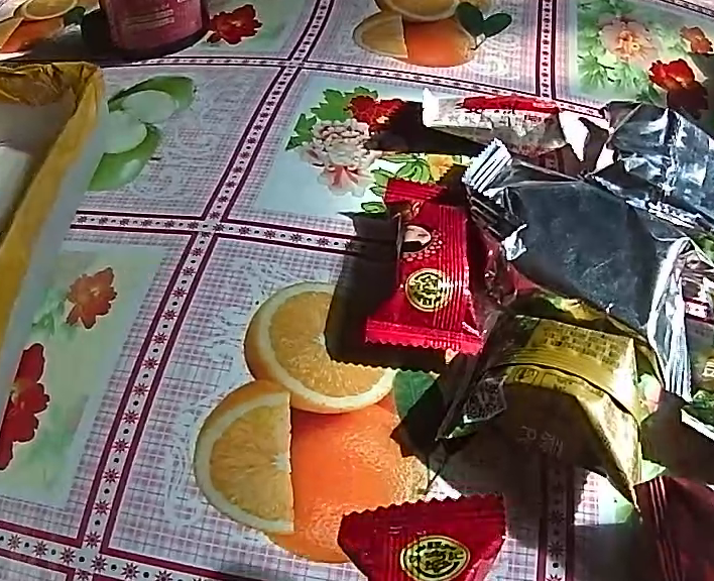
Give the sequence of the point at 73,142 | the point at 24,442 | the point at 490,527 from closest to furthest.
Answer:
1. the point at 490,527
2. the point at 24,442
3. the point at 73,142

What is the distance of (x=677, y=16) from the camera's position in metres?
0.32

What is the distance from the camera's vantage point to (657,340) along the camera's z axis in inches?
6.68

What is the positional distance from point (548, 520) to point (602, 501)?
1.8 cm

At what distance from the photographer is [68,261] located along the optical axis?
0.21m

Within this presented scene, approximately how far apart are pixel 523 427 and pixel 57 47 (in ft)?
1.10

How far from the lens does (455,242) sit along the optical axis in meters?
0.20

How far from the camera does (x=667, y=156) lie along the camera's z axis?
8.95 inches

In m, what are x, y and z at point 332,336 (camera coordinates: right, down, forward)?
(-0.008, 0.014, 0.192)

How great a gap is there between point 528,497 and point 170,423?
0.10 meters

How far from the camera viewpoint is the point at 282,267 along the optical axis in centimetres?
21.0

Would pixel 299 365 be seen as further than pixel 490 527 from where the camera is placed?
Yes

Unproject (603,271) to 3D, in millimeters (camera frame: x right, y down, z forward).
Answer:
(76, -8, 184)

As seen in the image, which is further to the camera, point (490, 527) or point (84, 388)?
point (84, 388)

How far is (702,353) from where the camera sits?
194 millimetres

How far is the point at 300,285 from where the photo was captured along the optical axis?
20.5cm

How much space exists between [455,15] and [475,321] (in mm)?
223

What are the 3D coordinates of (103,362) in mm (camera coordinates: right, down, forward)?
(-80, 19, 183)

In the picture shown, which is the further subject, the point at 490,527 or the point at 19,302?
the point at 19,302

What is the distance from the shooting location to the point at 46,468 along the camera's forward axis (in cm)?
16.0

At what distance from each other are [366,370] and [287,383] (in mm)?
24

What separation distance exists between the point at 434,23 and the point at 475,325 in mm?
216

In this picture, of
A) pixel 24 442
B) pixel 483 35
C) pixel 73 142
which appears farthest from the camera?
pixel 483 35
